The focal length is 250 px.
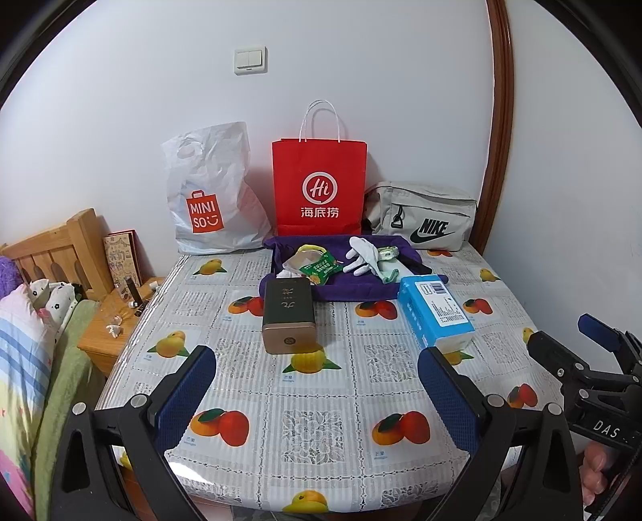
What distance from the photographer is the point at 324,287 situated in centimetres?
46.6

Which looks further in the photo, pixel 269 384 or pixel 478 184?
pixel 478 184

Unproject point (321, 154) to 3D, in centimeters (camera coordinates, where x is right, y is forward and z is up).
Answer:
(1.1, 53.4, 29.4)

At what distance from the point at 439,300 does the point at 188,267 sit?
57.2cm

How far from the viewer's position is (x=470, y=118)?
56.6cm

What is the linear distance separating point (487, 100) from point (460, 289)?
2.211ft

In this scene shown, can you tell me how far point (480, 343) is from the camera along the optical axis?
0.391m

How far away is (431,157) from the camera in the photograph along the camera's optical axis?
655 mm

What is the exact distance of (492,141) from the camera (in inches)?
23.42

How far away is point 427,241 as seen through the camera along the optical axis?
2.117ft

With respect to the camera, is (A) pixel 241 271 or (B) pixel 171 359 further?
(A) pixel 241 271

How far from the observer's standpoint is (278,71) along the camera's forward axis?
0.490 metres

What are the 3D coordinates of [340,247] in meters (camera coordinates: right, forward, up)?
(0.061, 0.638, 0.081)

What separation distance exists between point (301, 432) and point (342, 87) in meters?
0.778

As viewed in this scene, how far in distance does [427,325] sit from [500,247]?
1.998 ft

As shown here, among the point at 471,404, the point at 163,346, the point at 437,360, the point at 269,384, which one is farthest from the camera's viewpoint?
the point at 163,346

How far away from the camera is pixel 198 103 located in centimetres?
51.2

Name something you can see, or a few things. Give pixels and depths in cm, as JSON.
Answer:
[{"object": "blue tissue pack", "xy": [435, 313], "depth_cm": 37.9}, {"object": "white Miniso bag", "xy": [213, 200], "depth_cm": 49.8}, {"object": "white glove", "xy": [363, 257], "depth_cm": 51.0}, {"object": "grey Nike pouch", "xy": [421, 221], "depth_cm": 61.9}, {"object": "red paper bag", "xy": [319, 188], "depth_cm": 58.3}, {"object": "purple cloth tray", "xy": [353, 291], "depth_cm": 47.0}]
